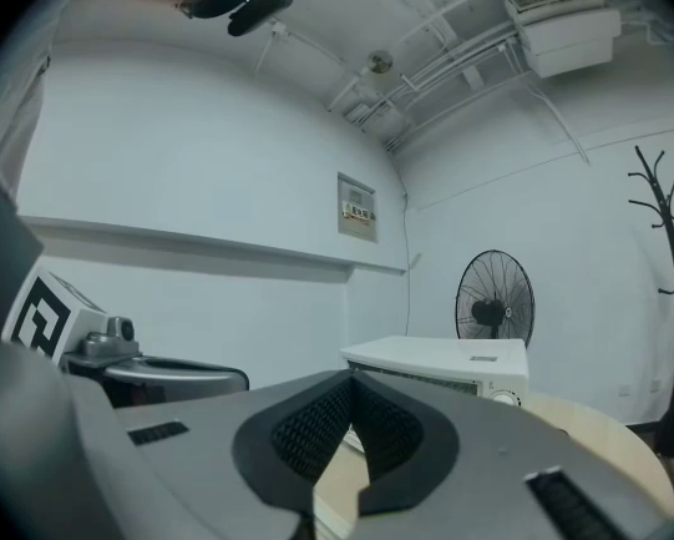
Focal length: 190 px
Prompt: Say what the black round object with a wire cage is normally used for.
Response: Blowing air to cool people or a room

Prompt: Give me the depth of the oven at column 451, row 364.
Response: ~0.271 metres.

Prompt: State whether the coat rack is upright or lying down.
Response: Upright

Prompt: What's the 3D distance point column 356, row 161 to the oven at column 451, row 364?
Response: ~1.871 metres.

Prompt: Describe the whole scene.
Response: A wide-angle view from a gripper shows a room with plain white walls and exposed pipes along the ceiling. A white box-shaped appliance sits on a light wooden table, with a black fan behind it and a dark coat rack at the right. On the left is another grey and black device with a black-and-white marker cube.

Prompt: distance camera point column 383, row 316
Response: ~1.579 metres.

